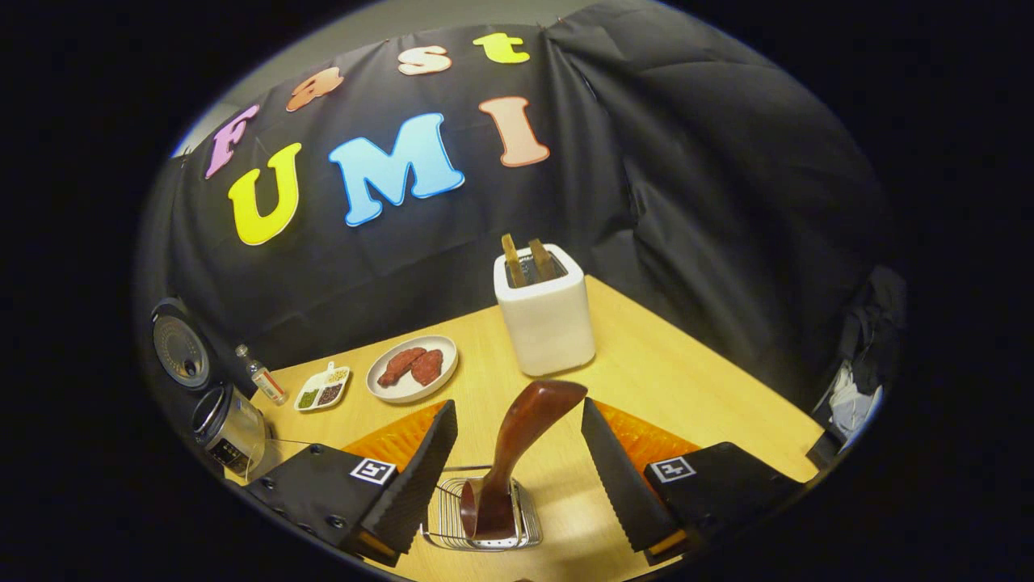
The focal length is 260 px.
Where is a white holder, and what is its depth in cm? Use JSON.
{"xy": [544, 308], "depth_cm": 31.5}
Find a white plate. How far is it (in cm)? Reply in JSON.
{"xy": [407, 390], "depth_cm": 40.9}
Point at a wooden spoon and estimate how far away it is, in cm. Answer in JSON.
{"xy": [536, 413], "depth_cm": 10.6}
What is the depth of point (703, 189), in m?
0.53
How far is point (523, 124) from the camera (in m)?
0.70
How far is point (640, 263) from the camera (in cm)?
81.0
